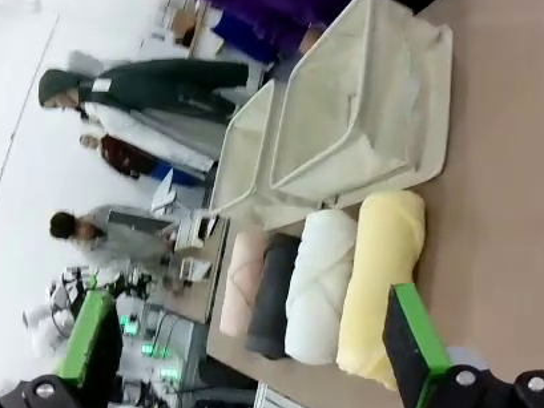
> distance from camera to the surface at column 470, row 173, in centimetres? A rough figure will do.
About 51cm.
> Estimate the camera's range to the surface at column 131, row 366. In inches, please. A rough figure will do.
About 85in.
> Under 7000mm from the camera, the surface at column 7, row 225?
Yes.
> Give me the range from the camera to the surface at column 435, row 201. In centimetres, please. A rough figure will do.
About 56cm.
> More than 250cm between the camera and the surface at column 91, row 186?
Yes.
